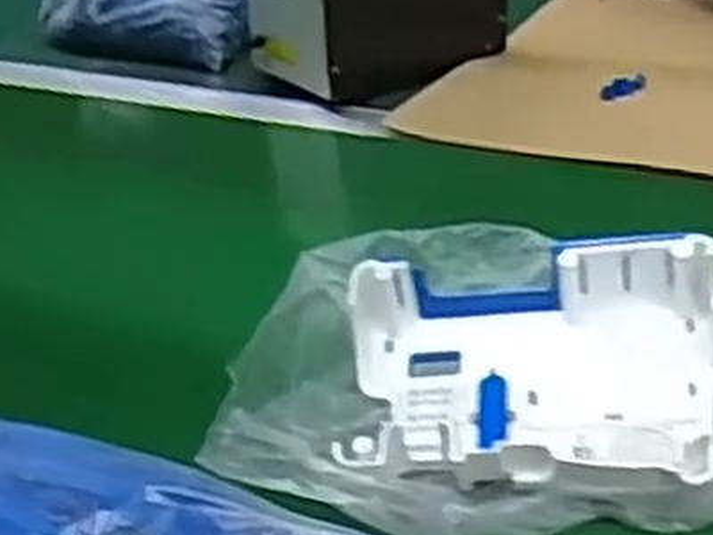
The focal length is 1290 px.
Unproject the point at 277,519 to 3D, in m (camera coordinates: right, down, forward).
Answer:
(-0.032, 0.101, 0.517)

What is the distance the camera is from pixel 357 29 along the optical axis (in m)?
1.022

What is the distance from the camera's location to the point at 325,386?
2.245 ft

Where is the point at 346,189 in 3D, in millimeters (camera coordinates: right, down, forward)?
(-8, -66, 1103)

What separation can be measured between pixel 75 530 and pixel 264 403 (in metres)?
0.179

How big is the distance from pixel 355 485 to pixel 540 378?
13.1 centimetres

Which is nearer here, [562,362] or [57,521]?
[57,521]

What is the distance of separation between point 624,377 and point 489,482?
0.327ft

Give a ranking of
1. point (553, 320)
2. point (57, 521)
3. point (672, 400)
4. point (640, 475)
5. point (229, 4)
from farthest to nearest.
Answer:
point (229, 4), point (553, 320), point (672, 400), point (640, 475), point (57, 521)

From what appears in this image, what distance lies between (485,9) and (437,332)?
0.470m

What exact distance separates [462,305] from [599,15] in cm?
54.1

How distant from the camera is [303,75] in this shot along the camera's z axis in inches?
41.01

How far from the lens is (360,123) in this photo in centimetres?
102.5

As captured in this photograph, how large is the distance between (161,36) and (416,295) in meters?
0.574

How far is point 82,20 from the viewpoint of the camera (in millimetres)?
1209

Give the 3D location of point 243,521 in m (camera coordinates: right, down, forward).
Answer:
(-0.045, 0.102, 0.514)

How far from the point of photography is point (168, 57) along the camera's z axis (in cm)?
118.3

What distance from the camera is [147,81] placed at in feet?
3.951

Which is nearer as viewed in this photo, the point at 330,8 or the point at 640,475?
the point at 640,475

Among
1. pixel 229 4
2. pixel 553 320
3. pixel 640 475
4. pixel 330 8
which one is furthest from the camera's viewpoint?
pixel 229 4

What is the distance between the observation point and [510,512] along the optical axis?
22.50 inches

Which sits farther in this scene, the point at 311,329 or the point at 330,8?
the point at 330,8

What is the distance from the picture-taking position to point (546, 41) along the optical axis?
113.1 cm
